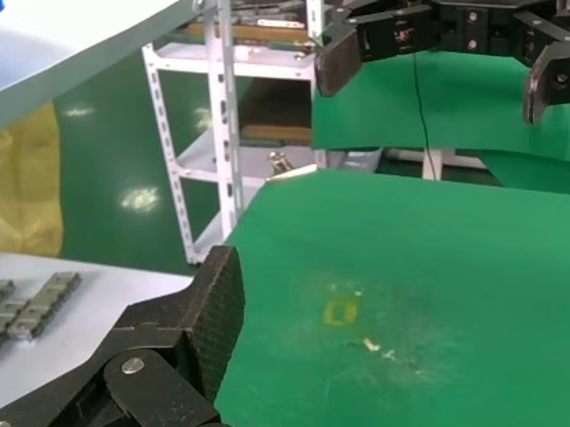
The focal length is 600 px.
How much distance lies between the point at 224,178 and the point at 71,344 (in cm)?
26.5

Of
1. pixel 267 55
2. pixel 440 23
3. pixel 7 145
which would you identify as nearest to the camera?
pixel 440 23

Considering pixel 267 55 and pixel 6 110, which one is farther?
pixel 267 55

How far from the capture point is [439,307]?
0.602 metres

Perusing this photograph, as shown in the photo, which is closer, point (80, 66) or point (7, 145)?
point (80, 66)

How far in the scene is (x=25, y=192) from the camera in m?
0.895

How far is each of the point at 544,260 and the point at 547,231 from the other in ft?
0.204

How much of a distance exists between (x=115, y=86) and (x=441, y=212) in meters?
2.728

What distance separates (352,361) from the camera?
0.542 metres

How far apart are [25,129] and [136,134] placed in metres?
1.887

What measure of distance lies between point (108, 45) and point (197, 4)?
0.172 m

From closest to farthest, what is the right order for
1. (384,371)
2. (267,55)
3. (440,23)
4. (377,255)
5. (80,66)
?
(440,23), (80,66), (384,371), (377,255), (267,55)

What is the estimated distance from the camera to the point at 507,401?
49.4 centimetres

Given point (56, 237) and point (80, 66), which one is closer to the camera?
point (80, 66)

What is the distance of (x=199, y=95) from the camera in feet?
10.131

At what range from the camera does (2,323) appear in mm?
746

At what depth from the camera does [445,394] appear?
50.5cm

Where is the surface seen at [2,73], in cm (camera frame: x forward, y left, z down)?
(43.5, 18.5, -9.4)

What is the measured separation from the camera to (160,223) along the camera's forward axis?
7.107ft

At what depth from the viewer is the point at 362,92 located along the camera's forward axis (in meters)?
1.528

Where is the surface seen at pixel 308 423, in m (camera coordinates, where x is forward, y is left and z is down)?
(0.489, -0.021, 0.173)

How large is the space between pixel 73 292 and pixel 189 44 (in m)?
1.009

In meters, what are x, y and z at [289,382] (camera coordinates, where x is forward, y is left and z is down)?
(0.526, -0.006, 0.148)
